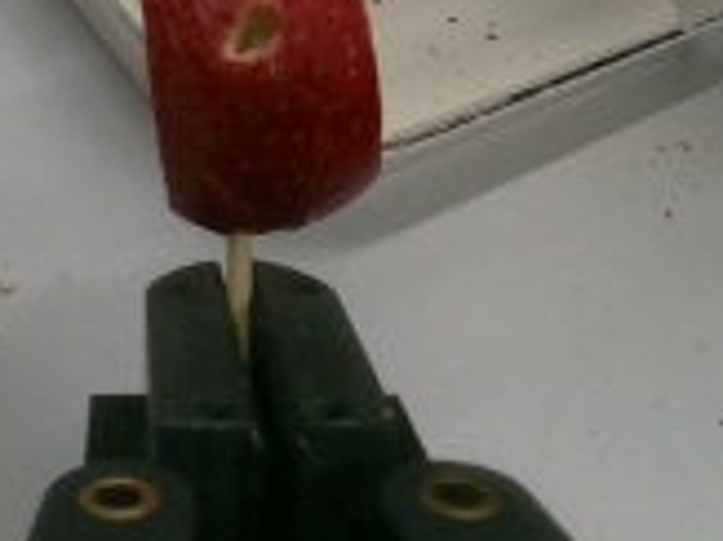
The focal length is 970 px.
<question>Taking depth into account, what's the distance between point (450, 28) and point (459, 494) in cm? Round it. Don't use digits.</question>
<answer>Fifteen centimetres.</answer>
<question>What's the length of the vector from point (436, 42) to point (618, 383) in cm? Round it. Don't use digits.</question>
<answer>Eight centimetres.</answer>
<question>Depth-wise, how much farther is point (450, 28) than point (365, 263) in cm? Round it. Don't use digits.</question>
<answer>Four centimetres.</answer>
<question>At what distance from the camera does point (605, 458) appear in cm? Round it. Don't use digits.</question>
<answer>Sixteen centimetres.</answer>
<question>For point (459, 494) and point (618, 383), which is farther from the camera?</question>
<answer>Point (618, 383).</answer>
<question>Camera-to-point (436, 42) range in cm? Round it. Don't use digits.</question>
<answer>Twenty centimetres.</answer>
<question>the depth at point (694, 476) in cm? Round it. Don't use digits.</question>
<answer>Sixteen centimetres.</answer>
